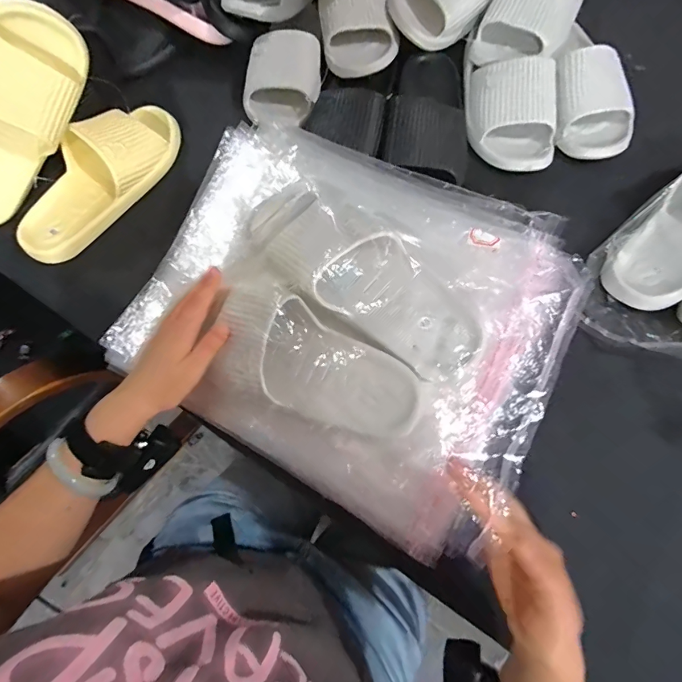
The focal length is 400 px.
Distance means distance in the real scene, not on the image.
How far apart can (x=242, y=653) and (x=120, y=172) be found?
1.754 feet

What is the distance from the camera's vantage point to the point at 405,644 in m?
0.515

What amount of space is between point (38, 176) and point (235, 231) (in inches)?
11.23

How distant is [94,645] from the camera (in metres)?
0.243

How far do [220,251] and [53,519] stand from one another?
12.11 inches

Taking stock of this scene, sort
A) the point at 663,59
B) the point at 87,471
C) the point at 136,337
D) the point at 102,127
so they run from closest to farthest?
the point at 87,471 → the point at 136,337 → the point at 102,127 → the point at 663,59

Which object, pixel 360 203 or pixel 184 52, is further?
pixel 184 52

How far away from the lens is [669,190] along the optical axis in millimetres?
464

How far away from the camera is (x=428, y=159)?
523 millimetres

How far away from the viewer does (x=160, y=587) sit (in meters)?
0.319

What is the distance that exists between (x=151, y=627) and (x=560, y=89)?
719 millimetres

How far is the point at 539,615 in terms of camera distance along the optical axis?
271 millimetres

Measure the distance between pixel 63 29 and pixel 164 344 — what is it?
38.9cm

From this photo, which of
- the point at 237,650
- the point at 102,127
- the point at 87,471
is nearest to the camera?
the point at 237,650

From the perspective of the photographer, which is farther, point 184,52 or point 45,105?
point 184,52

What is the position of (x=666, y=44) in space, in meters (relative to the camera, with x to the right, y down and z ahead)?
(0.515, -0.469, 0.632)

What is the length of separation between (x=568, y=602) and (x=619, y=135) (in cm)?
56.6

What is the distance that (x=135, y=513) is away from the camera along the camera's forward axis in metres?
1.142

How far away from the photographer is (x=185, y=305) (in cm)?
40.8

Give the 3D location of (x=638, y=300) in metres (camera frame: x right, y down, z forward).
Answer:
(0.337, -0.046, 0.452)

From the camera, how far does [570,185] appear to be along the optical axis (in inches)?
20.84

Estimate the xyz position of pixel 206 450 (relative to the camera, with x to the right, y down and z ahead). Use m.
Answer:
(-0.401, 0.327, 1.192)

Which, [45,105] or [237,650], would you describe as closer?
[237,650]
